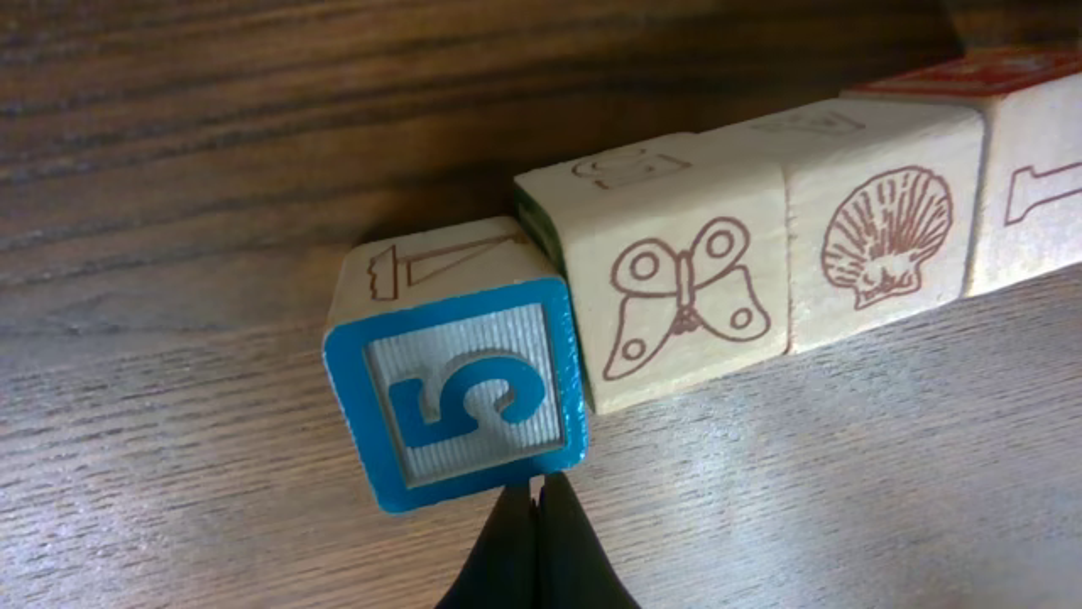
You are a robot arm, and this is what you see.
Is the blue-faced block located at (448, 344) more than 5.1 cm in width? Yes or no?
No
